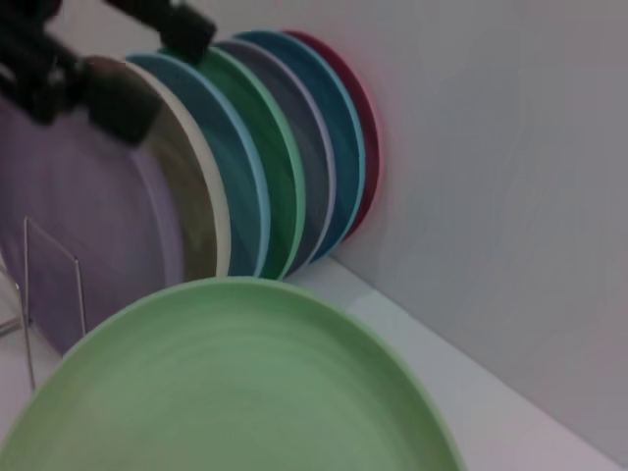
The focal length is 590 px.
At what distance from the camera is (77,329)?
0.398 m

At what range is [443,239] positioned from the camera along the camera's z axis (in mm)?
484

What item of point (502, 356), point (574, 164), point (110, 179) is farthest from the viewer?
point (502, 356)

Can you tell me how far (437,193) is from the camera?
471 mm

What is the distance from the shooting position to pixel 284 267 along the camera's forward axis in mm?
420

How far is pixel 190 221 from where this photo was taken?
342 millimetres

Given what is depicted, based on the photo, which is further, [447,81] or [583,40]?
[447,81]

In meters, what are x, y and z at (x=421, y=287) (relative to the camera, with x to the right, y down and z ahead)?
(0.087, 0.044, 0.516)

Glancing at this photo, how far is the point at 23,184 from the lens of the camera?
39.6 cm

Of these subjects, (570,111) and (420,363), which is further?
(420,363)

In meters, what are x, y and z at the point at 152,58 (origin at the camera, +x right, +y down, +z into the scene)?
(-0.110, -0.117, 0.392)

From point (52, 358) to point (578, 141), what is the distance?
15.02 inches

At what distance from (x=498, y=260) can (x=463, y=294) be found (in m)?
0.048

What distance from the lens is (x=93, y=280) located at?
1.232 ft

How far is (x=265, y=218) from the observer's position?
1.233 feet

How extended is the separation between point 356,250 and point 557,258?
0.186 metres

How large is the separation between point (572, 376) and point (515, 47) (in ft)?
0.798

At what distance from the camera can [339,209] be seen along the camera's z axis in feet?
1.508

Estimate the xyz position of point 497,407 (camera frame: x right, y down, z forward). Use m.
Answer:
(0.137, 0.133, 0.467)

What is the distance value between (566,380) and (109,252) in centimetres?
34.1

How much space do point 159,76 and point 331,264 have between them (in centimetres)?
25.5

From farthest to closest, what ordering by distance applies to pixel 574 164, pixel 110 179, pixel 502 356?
pixel 502 356, pixel 574 164, pixel 110 179
